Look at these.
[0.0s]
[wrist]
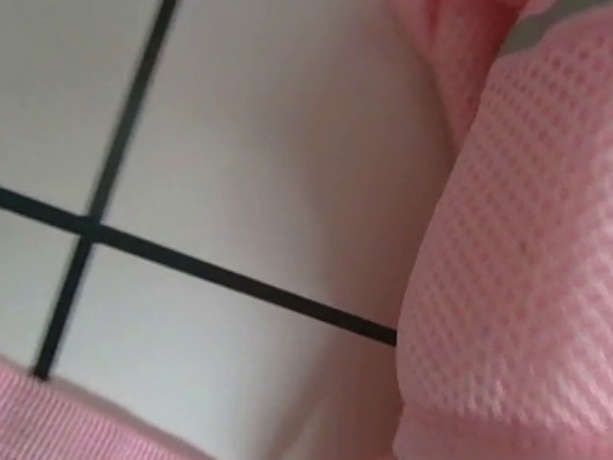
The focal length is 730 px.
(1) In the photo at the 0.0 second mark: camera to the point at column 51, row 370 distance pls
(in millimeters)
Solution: 141 mm
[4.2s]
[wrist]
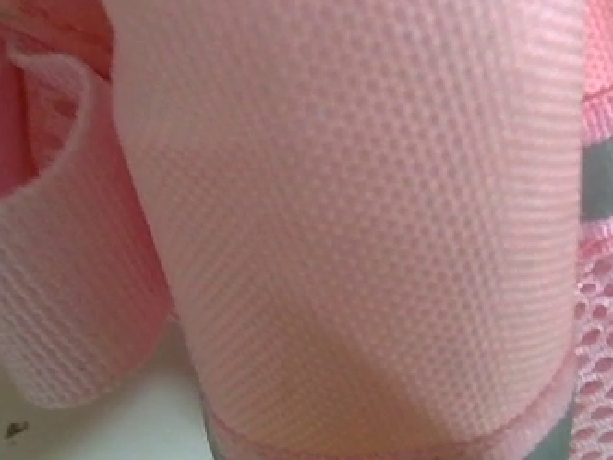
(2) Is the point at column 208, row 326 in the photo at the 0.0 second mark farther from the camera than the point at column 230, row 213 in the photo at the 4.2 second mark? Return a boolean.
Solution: true
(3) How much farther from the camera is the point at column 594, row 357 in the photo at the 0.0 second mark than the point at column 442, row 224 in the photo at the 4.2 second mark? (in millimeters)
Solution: 53 mm
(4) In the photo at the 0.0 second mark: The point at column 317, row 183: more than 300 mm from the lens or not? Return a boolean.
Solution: false
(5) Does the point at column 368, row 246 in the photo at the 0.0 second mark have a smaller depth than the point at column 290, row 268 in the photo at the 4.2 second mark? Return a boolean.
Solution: false
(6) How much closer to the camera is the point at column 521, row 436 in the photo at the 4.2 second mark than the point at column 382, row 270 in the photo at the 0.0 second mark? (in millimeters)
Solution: 109 mm
